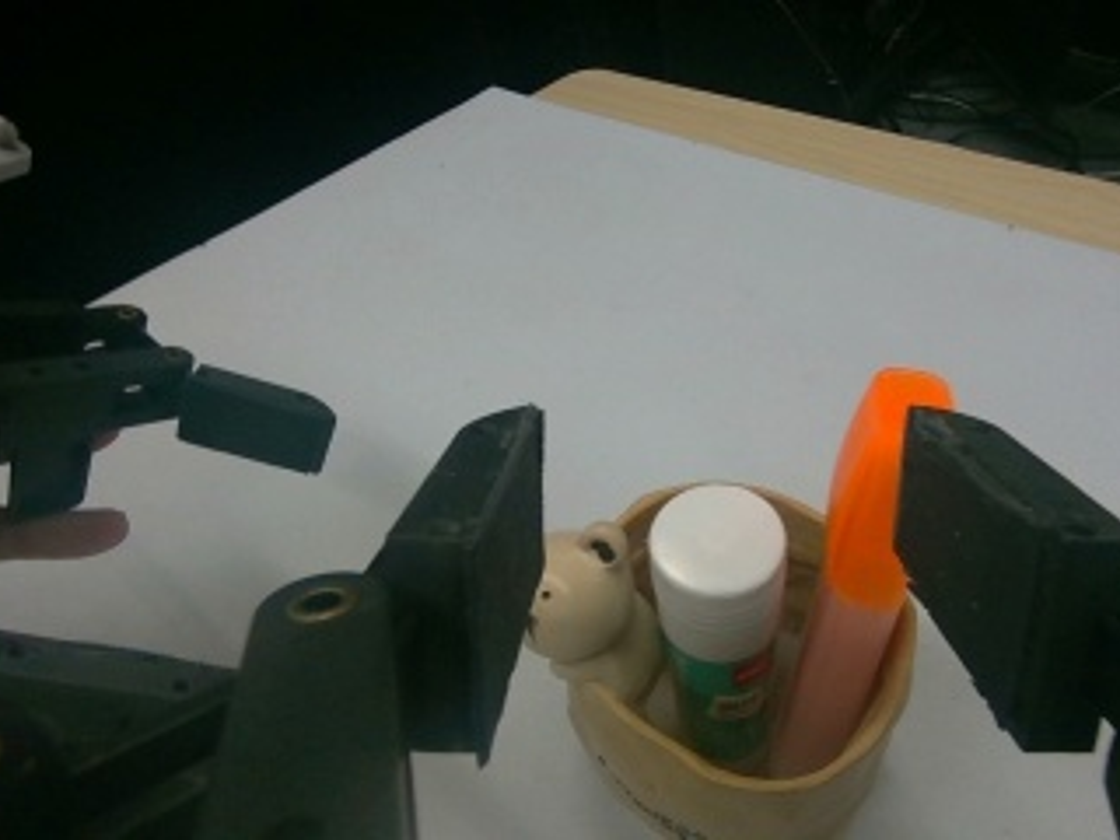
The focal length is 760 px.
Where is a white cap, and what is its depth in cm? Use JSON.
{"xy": [719, 544], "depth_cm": 13.9}
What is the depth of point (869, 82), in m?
1.632
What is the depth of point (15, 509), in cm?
20.1
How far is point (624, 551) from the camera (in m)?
0.146
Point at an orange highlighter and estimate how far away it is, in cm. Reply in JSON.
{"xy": [862, 579], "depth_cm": 14.0}
